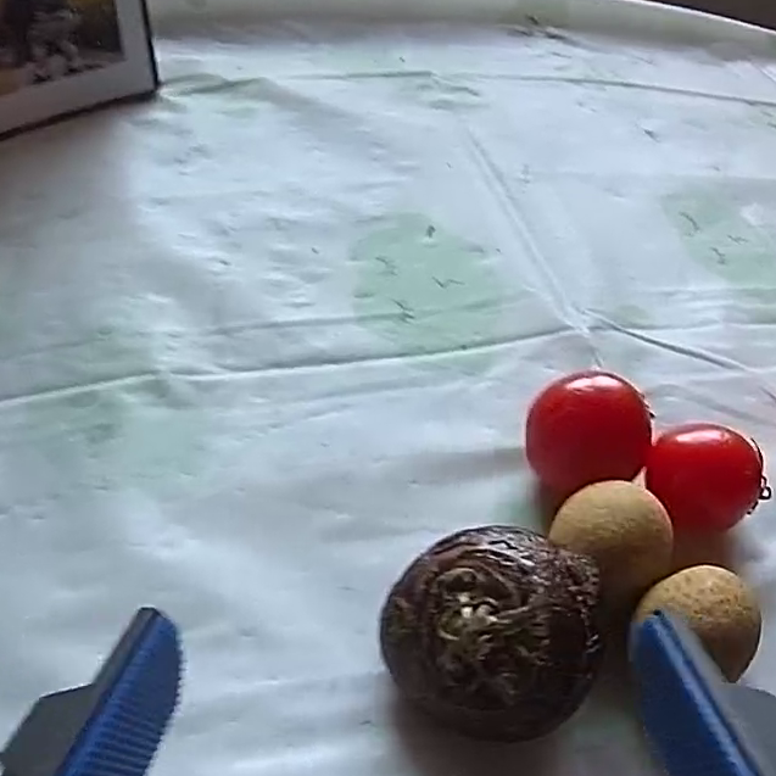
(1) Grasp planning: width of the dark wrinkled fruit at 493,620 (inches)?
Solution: approximately 1.5 inches
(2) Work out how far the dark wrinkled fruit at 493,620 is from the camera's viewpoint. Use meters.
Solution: approximately 0.122 meters
